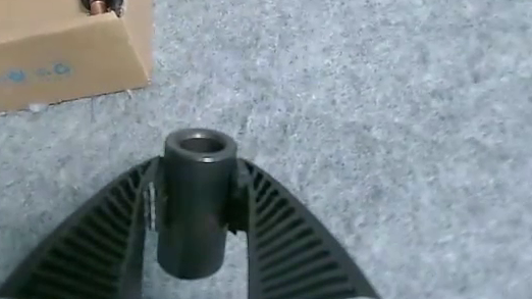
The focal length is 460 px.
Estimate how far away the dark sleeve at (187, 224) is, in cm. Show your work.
Physical size ≈ 4.2 cm
Endpoints: (180, 277), (202, 129)
Size in pixels = √((202 − 180)² + (277 − 129)²) = 150 px
Distance = focal length × physical size / size in pixels = 460 × 4.2 / 150 = 12.9 cm
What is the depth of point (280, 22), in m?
0.253
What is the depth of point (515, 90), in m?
0.204
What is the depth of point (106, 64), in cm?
22.5
